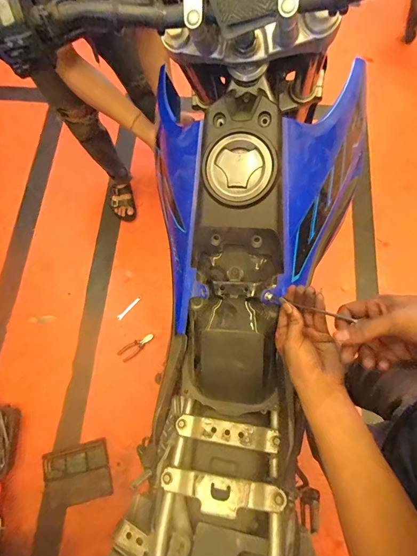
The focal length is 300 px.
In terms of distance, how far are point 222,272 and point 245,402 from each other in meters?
0.23

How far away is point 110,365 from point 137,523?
2.672 feet

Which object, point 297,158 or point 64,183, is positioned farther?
point 64,183

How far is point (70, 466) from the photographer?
1.21 m

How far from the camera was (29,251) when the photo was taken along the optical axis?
1.53 meters

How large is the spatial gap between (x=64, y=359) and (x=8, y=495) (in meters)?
0.52

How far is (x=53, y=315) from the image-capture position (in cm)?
139.1

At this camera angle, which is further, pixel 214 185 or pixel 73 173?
pixel 73 173

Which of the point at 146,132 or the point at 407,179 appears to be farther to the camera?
the point at 407,179

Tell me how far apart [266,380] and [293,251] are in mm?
207

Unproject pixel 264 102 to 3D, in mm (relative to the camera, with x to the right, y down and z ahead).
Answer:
(74, -231, 401)

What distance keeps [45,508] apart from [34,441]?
0.818 feet

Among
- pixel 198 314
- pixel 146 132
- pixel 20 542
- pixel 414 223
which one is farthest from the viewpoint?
pixel 414 223

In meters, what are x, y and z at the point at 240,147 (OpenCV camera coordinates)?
(0.043, -0.175, 0.407)

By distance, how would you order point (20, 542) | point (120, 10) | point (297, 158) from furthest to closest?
point (20, 542), point (297, 158), point (120, 10)

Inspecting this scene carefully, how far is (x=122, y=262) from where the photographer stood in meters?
1.44

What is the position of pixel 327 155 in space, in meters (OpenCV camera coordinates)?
(0.185, -0.191, 0.472)

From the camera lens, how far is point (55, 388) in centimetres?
128.6

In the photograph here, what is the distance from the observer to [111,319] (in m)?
1.34

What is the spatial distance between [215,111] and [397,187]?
1.52 m

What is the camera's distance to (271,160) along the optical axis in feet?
1.33

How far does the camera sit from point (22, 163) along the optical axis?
5.306ft

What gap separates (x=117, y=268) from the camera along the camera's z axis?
1428 millimetres
